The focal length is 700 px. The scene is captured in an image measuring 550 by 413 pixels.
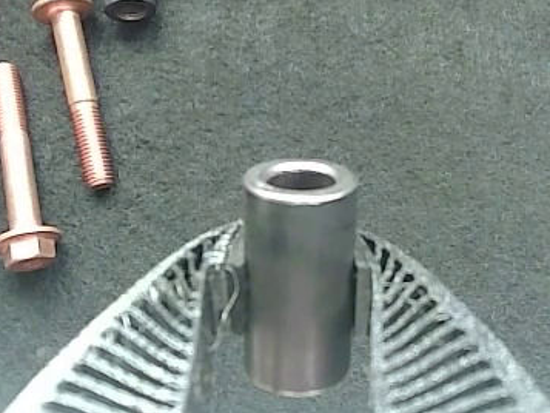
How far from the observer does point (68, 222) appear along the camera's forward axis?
246mm

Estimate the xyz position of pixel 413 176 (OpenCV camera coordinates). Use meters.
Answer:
(0.046, -0.010, 0.233)

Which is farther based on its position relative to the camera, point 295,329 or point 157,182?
point 157,182

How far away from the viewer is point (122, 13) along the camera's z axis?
25.6cm

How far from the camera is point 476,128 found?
233mm

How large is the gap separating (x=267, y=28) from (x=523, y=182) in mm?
105

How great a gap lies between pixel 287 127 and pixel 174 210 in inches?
1.89

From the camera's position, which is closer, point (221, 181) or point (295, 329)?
point (295, 329)

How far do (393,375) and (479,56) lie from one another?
0.171 m

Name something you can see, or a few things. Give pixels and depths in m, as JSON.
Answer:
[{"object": "sleeve", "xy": [301, 310], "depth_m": 0.116}]

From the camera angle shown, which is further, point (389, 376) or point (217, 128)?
point (217, 128)

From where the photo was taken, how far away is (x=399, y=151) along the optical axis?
0.235 meters

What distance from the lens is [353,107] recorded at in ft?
0.790

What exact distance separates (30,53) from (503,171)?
6.93 inches

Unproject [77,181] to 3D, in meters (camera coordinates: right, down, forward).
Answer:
(-0.069, -0.009, 0.249)

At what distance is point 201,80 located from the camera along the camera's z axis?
0.824 ft

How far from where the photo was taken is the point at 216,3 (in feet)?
0.843

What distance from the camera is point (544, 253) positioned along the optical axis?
0.221 m
